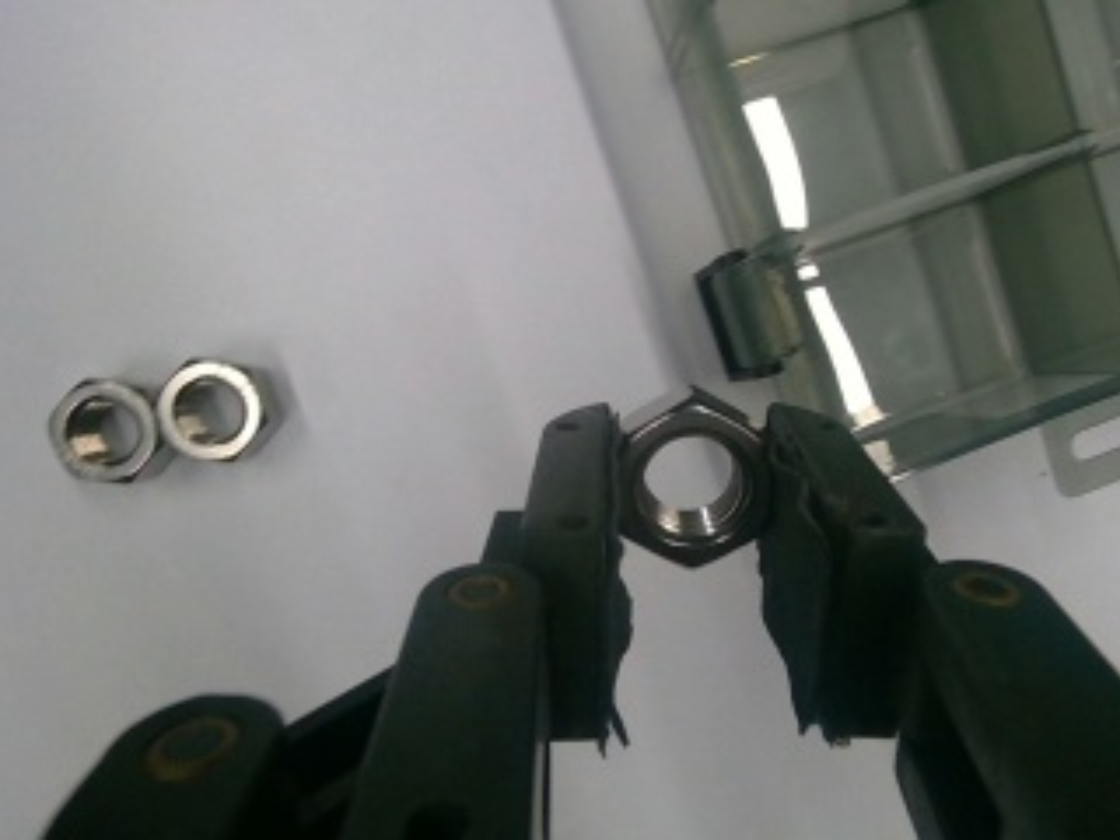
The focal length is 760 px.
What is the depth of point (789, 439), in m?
0.097
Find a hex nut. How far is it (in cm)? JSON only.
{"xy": [103, 425], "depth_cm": 16.6}
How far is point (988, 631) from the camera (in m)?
0.064
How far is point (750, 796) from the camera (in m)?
0.191
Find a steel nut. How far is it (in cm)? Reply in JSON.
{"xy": [215, 411], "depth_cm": 16.9}
